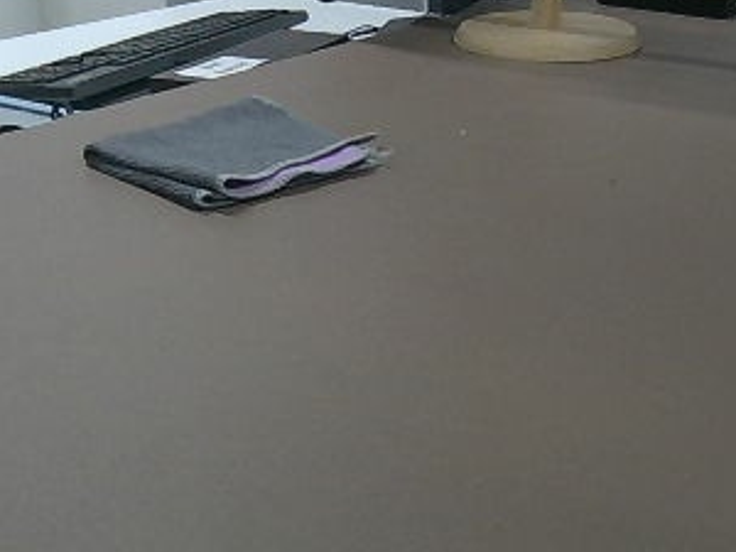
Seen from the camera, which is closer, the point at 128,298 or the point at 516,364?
the point at 516,364

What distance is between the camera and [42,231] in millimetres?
556

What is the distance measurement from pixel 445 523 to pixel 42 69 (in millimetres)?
1000

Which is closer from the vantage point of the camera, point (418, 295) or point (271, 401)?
point (271, 401)

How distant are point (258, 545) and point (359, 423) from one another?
0.238 feet

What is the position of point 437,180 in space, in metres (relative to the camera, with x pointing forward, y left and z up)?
(0.615, -0.038, 0.052)

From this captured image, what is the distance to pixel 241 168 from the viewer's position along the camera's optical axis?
0.608 metres

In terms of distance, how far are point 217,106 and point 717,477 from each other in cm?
49.6

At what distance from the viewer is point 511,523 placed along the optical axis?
329 mm

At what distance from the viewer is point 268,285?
49.1cm

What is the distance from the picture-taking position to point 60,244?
542 millimetres

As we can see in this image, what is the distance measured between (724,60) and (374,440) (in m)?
0.597

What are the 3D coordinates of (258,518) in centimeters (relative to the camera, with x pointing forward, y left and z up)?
(33.4, 3.2, -7.1)

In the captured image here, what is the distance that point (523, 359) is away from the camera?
42.4cm

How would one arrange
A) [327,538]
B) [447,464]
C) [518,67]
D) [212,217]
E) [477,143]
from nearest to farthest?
[327,538] → [447,464] → [212,217] → [477,143] → [518,67]

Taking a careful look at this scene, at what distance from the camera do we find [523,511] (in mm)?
335

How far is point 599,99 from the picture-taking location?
0.763m

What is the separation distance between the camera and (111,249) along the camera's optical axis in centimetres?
53.4

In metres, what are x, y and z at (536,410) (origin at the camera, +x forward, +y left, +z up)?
(0.388, -0.057, -0.046)

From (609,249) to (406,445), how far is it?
0.634 ft

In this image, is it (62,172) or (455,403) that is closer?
(455,403)

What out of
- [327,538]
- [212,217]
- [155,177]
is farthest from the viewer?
[155,177]

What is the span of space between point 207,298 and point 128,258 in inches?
2.33
